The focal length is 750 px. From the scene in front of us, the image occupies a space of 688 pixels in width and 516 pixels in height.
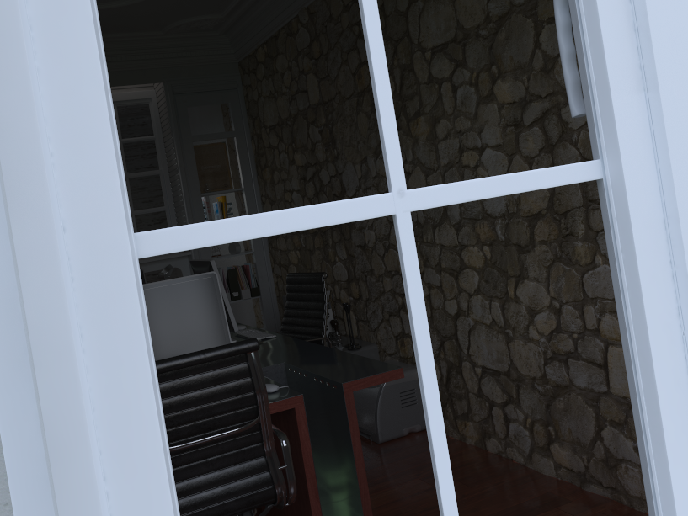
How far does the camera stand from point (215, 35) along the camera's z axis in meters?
6.16

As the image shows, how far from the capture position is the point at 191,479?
2460 mm

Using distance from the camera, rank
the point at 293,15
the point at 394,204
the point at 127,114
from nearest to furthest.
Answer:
the point at 394,204
the point at 293,15
the point at 127,114

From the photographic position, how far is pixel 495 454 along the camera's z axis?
3962mm

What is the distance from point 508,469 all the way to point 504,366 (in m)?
0.49

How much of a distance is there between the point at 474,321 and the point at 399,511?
3.37 feet

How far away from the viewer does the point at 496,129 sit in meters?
3.45

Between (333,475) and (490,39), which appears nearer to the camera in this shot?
(333,475)

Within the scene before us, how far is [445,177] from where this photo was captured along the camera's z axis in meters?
3.91

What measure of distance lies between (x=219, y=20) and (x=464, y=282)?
318cm

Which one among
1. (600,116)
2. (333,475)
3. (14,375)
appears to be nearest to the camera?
(14,375)

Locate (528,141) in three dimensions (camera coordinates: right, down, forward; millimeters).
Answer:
(807, -510, 3272)

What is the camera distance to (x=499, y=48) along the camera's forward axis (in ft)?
10.9

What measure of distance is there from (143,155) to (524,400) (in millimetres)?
4168

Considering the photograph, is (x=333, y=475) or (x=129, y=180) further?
(x=129, y=180)

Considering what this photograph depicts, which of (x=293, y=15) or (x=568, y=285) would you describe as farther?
(x=293, y=15)

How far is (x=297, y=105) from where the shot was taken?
18.0ft

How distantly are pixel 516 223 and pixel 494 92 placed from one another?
61 centimetres

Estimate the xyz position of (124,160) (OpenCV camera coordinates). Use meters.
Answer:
(-1.91, -0.85, 6.39)

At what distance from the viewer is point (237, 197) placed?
7.14m

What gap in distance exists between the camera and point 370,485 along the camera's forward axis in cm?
379

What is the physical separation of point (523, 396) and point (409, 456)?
80cm

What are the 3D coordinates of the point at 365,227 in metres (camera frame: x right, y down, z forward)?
(0.14, -0.20, 4.83)
